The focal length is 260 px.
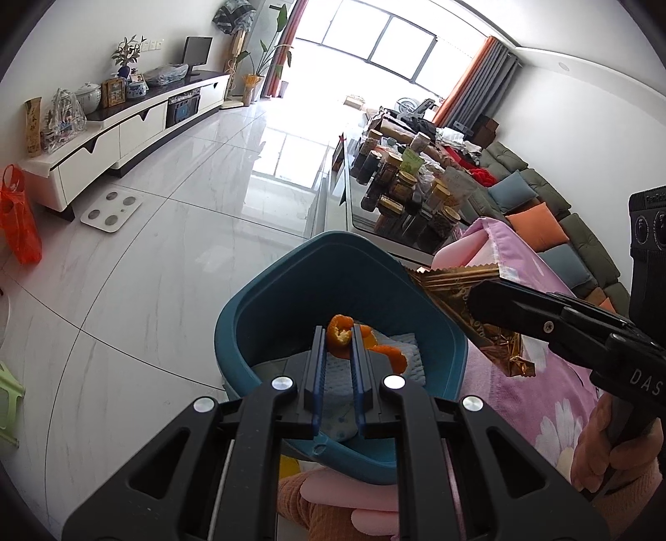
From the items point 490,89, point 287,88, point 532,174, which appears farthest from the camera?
point 287,88

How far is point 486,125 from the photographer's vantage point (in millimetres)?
2481

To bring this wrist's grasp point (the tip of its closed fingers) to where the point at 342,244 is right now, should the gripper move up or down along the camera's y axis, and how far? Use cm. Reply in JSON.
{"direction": "up", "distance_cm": 5.7}

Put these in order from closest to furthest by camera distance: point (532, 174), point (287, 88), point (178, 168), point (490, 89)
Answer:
1. point (178, 168)
2. point (532, 174)
3. point (490, 89)
4. point (287, 88)

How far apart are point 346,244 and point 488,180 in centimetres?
239.5

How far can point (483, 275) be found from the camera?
104 millimetres

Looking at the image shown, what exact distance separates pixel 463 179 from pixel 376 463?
1.107 meters

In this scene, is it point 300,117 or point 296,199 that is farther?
point 300,117

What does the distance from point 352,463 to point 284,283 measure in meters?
0.150

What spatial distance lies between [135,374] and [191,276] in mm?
427

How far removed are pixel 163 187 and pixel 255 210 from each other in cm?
53.5

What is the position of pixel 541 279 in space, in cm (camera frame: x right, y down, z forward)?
(32.5, 1.9, 31.1)

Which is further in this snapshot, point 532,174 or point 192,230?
point 532,174

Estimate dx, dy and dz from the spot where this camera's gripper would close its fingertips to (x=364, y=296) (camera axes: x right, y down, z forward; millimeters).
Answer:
(30, -2, 148)

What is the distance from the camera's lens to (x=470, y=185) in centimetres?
96.6

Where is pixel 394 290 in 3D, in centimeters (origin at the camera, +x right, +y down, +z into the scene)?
(6.1, 2.5, 27.0)

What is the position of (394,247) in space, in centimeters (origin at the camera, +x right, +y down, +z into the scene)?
(19.0, -6.6, 84.1)

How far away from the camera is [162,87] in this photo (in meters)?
1.068

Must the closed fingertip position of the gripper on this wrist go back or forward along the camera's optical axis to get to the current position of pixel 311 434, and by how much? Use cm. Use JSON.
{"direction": "back", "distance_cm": 6.5}

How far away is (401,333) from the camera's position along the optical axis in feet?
0.914

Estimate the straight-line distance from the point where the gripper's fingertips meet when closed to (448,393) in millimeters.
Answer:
130

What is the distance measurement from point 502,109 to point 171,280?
3.950 m

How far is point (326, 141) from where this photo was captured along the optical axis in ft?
7.468

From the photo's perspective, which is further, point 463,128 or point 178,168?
point 463,128

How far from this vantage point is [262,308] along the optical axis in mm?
201

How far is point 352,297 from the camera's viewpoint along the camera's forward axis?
27.9cm

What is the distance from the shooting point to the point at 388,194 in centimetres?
98.0
